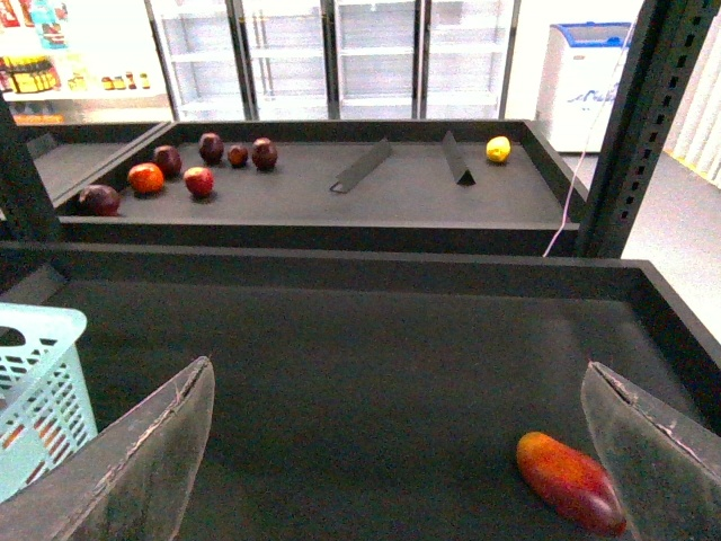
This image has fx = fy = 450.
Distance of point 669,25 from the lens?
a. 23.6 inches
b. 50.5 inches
a
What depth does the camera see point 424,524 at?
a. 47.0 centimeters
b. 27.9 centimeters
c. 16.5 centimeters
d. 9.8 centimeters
a
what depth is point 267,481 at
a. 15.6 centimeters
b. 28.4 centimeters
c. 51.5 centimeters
c
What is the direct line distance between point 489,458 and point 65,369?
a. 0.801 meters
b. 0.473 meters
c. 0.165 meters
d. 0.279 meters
b
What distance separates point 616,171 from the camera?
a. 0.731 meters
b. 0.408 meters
a
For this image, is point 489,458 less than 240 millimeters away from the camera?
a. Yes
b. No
b
